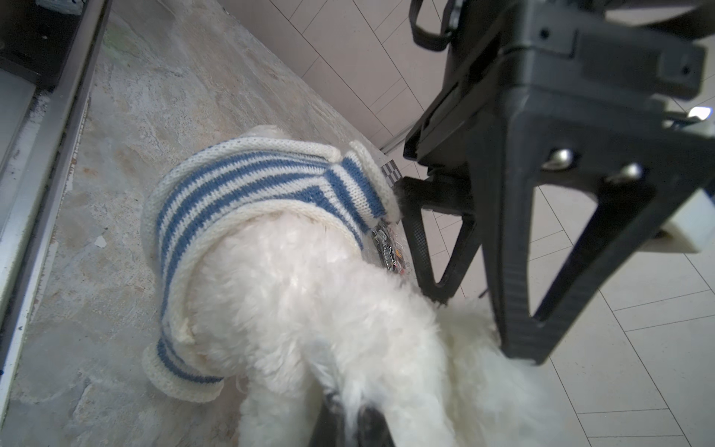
Taking 20 cm as the threshold, is the spot at (490, 228) beyond it from the camera?
Answer:
nope
Locate a teddy bear with one point.
Answer:
(310, 289)
